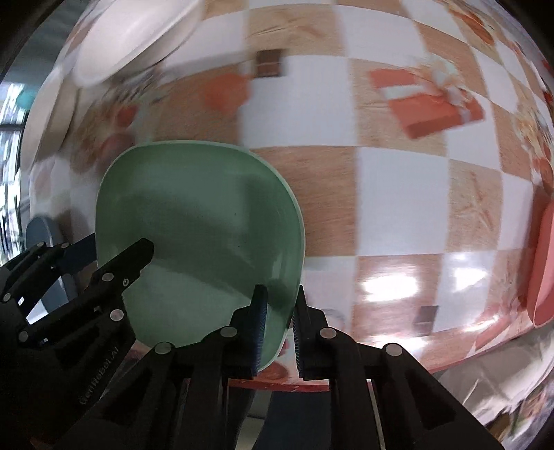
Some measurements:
The spot at (230, 291) has a depth from the camera of 13.4 centimetres.
The spot at (169, 209) has a depth from the camera of 12.9 centimetres.
The spot at (249, 107) has a depth from the camera of 14.1 centimetres.
